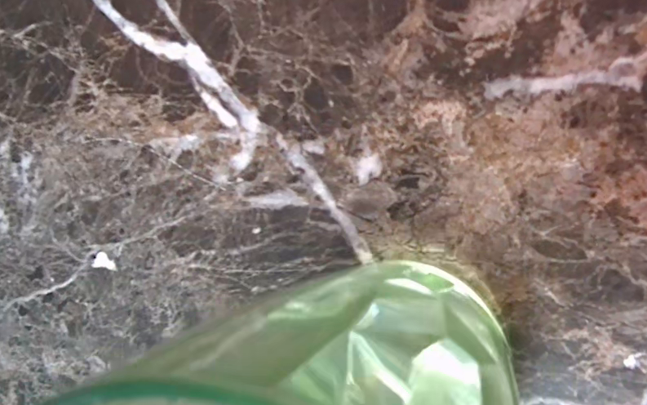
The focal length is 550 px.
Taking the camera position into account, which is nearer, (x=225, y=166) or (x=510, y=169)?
(x=510, y=169)

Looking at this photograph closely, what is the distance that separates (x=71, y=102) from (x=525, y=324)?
16.5 centimetres

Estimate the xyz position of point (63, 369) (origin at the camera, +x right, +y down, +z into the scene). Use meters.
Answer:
(-0.084, 0.055, 0.229)

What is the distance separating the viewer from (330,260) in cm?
17.4

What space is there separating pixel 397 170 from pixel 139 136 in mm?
90

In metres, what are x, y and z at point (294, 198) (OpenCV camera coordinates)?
(-0.006, -0.001, 0.179)

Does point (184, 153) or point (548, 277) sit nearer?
point (548, 277)

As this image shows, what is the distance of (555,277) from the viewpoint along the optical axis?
0.140 m

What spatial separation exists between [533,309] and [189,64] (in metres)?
0.128

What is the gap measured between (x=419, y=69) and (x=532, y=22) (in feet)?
0.112

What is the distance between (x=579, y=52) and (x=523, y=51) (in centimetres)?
1.5

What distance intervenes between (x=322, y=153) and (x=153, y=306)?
0.078 metres

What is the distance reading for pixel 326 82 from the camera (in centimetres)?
17.1

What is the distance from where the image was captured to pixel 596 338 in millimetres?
135

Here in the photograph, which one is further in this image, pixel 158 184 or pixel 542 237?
pixel 158 184

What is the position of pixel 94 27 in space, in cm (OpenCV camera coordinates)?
(-6.9, -5.3, 21.1)

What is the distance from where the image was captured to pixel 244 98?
0.185 meters

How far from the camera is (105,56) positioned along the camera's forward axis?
210 millimetres

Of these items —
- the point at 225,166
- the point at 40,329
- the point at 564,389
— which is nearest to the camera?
the point at 564,389

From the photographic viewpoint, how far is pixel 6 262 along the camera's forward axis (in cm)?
23.7

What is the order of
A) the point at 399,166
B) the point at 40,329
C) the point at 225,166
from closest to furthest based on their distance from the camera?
the point at 399,166 → the point at 225,166 → the point at 40,329

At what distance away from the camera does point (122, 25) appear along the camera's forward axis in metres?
0.206

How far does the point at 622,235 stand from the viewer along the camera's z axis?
0.427ft
